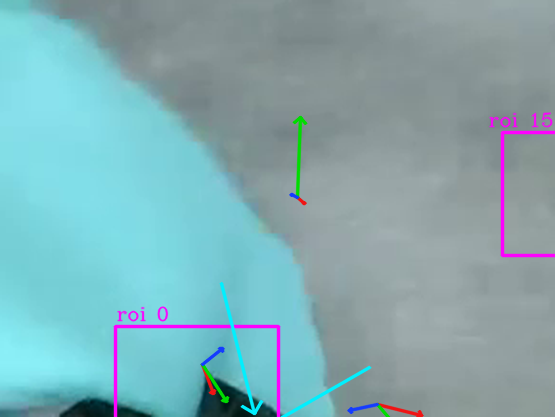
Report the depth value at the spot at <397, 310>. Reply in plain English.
Estimated at 24.9 cm.
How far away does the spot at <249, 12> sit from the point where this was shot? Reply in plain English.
Depth: 23.2 cm.
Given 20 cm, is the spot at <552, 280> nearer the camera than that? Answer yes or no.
no
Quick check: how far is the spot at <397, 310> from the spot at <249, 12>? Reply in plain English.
roughly 9.2 cm
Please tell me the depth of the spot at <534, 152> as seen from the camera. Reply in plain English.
Its depth is about 24.6 cm.
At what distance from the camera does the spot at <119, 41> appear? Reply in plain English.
Close to 22.9 cm.
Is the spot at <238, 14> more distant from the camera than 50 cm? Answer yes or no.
no
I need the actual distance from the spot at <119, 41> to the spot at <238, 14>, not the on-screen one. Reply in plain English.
About 3.2 cm apart.
